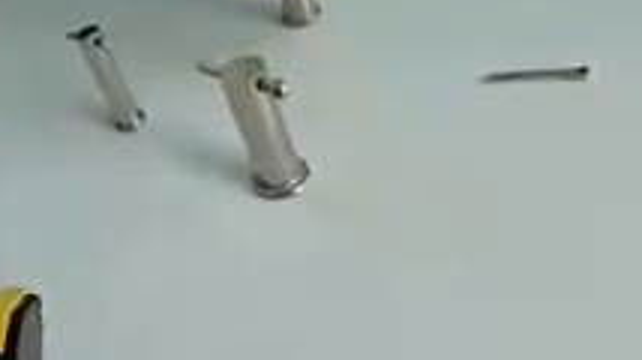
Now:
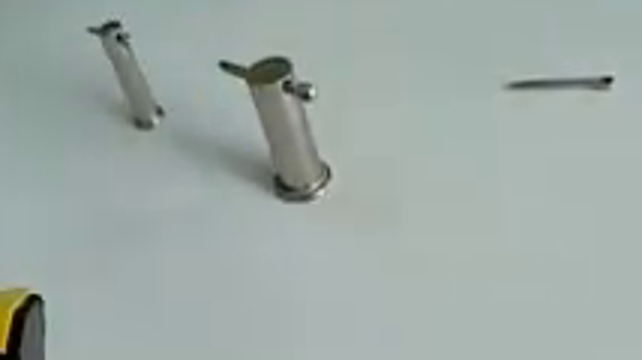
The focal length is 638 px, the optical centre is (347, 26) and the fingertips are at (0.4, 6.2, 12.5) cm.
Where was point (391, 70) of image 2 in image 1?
[368, 67]
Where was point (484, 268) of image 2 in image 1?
[463, 260]
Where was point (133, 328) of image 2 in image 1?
[119, 327]
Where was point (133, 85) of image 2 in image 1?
[113, 88]
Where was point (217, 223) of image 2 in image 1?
[199, 222]
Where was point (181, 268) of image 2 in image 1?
[164, 267]
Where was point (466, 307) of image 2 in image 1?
[446, 299]
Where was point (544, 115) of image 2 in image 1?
[523, 107]
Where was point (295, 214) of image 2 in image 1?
[276, 211]
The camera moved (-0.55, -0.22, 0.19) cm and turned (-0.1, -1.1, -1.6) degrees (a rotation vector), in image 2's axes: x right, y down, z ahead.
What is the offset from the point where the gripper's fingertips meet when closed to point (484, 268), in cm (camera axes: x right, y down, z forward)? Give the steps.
Match in image 1: (463, 260)
Lens distortion: too large to triangulate
Estimated depth ≈ 22.5 cm
Right of the camera ≈ 5.2 cm
Down from the camera ≈ 9.1 cm
Offset = (right, down, depth) - fingertips = (5.2, 9.1, 22.5) - (0.4, 6.2, 12.5) = (4.8, 2.9, 10.0) cm
Would closing now pinch that exact spot? no
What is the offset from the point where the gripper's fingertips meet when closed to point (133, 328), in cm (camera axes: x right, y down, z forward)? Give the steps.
Match in image 1: (119, 327)
Lens distortion: too large to triangulate
Estimated depth ≈ 22.5 cm
Right of the camera ≈ -8.6 cm
Down from the camera ≈ 12.1 cm
Offset = (right, down, depth) - fingertips = (-8.6, 12.1, 22.5) - (0.4, 6.2, 12.5) = (-9.0, 5.9, 10.0) cm
Would closing now pinch that exact spot? no
